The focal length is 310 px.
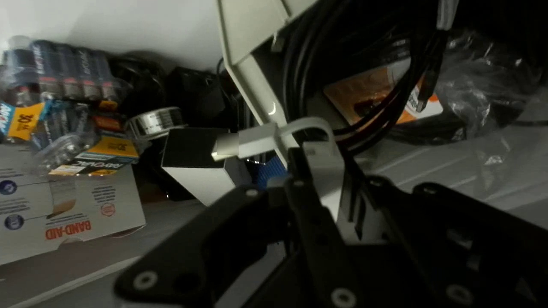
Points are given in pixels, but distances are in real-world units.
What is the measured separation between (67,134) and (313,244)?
25.6 cm

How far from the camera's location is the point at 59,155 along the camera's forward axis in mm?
268

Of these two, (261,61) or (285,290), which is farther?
(261,61)

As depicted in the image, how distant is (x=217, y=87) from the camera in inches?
13.68

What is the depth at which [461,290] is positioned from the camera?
69 mm

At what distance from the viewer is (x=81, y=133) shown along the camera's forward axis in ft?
0.856

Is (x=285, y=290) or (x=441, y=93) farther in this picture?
(x=441, y=93)

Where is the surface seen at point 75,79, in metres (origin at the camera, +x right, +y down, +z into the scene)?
(-0.166, -0.063, 0.262)

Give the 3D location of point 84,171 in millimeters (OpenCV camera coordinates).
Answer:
(-183, 15, 302)

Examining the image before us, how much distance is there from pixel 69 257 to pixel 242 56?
269 mm

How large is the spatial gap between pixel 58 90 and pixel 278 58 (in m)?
0.179

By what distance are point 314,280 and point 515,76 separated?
0.949 ft

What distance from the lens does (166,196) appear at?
1.400 ft

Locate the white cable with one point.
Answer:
(323,171)

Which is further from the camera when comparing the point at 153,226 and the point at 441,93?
the point at 153,226

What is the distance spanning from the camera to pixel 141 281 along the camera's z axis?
77 millimetres

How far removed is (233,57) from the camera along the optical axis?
0.224m

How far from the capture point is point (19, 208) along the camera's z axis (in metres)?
0.275
